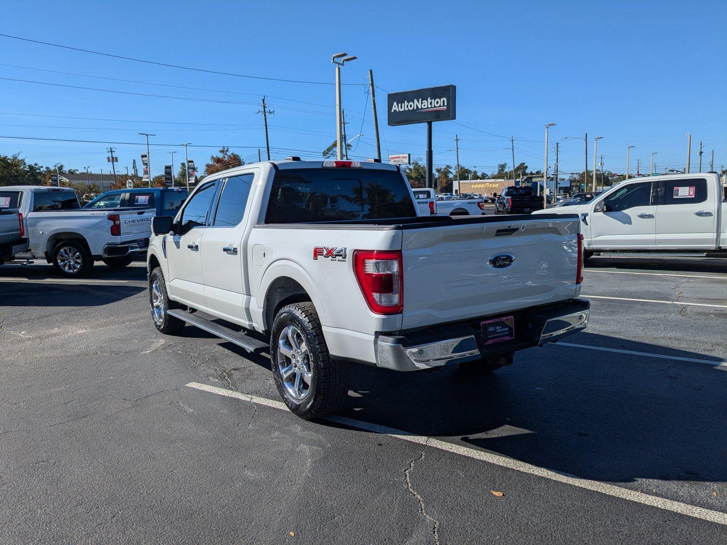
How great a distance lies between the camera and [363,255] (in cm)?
365

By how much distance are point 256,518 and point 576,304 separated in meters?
2.93

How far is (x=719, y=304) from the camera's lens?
8.58 meters

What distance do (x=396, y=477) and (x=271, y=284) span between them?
187 cm

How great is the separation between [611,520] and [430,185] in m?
28.2

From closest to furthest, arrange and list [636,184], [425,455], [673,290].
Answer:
[425,455] → [673,290] → [636,184]

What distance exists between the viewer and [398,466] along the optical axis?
12.1 ft

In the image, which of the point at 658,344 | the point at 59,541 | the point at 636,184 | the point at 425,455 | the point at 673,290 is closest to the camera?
the point at 59,541

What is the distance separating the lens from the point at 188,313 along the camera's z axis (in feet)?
21.7

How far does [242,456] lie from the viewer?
12.7 feet

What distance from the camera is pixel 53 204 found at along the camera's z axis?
13.8 meters

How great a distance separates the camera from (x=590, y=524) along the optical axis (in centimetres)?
301

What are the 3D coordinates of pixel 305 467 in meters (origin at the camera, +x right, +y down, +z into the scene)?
(-0.37, 1.26, 3.71)

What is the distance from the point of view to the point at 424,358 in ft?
11.8

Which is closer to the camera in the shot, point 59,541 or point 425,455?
point 59,541

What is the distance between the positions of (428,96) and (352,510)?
3182 cm

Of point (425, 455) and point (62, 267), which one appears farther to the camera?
point (62, 267)

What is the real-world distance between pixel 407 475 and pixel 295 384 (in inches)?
50.4

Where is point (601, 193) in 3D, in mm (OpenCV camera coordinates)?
(5588, -1852, 13516)

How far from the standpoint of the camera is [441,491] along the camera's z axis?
11.1 feet

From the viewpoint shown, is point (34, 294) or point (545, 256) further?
point (34, 294)

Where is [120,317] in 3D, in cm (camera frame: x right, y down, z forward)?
(-360, 66, 852)

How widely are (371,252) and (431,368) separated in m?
0.84
